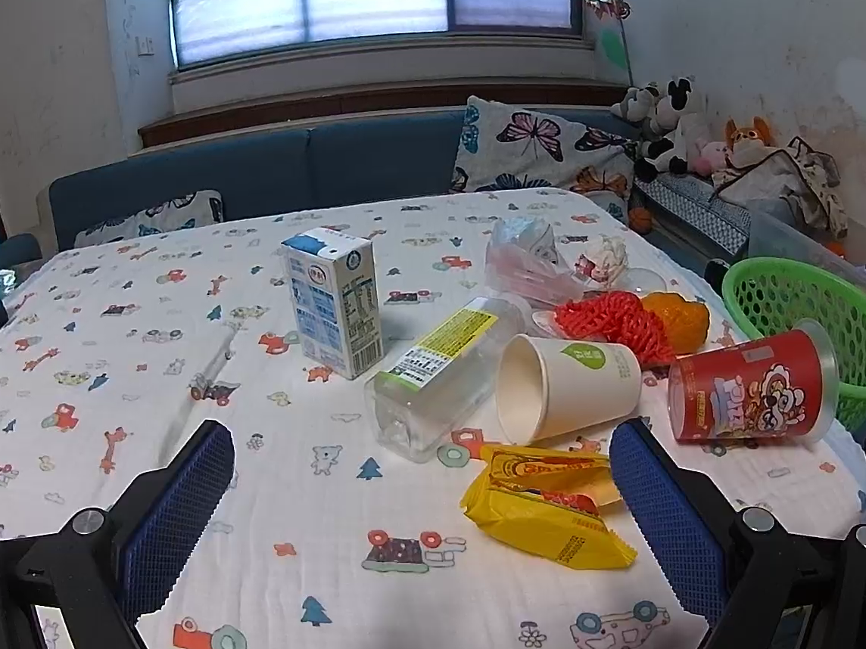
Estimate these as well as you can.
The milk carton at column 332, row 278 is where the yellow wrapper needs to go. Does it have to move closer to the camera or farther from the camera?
farther
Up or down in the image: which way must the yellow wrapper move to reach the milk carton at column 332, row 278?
up
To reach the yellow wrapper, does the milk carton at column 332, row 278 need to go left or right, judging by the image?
right
